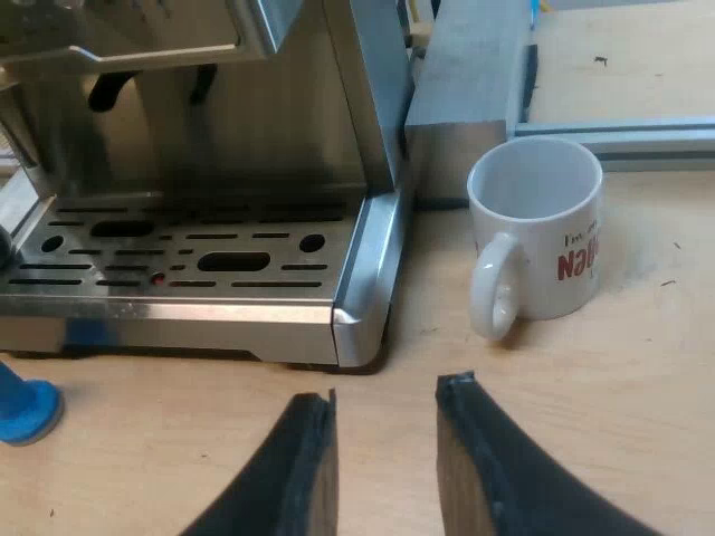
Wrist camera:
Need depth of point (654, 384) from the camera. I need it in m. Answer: 0.417 meters.
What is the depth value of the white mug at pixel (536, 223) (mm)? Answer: 400 millimeters.
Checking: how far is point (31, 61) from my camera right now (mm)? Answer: 350 millimeters.
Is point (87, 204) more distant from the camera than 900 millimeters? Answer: No.
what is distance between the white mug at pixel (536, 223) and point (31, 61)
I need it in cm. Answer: 28.5 centimeters.
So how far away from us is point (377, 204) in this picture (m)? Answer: 0.503 meters.
